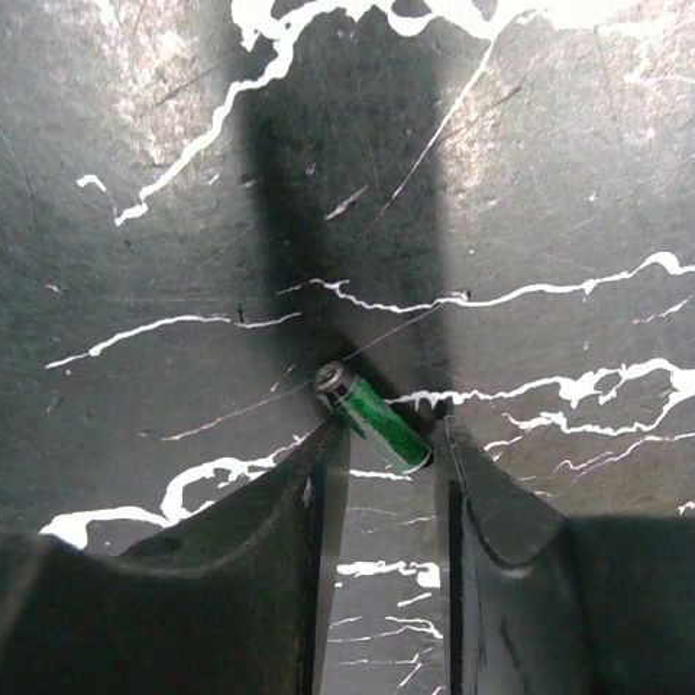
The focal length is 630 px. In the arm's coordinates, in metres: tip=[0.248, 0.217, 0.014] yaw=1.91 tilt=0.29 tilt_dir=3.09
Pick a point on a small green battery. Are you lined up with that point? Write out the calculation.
Small green battery: at (377, 416)
Spot straight below the gripper: (387, 428)
Offset right in the picture ≈ -0.002 m
Offset up in the picture ≈ 0.005 m
Picture right, in the arm's axes = (cos(yaw), sin(yaw)) = (cos(1.91), sin(1.91)) = (-0.333, 0.943)
Picture up, in the arm's axes = (-sin(yaw), cos(yaw)) = (-0.943, -0.333)
Move = offset right × picture right + offset up × picture up = -0.002 × (-0.333, 0.943) + 0.005 × (-0.943, -0.333) = (-0.004, -0.004) m
New position = tip + move = (0.248, 0.217) + (-0.004, -0.004) = (0.244, 0.213) m
Length of the move = √((-0.004)² + (-0.004)²) = 0.006 m
Lined up (within 0.02 m)? 0.006 < 0.02, so yes
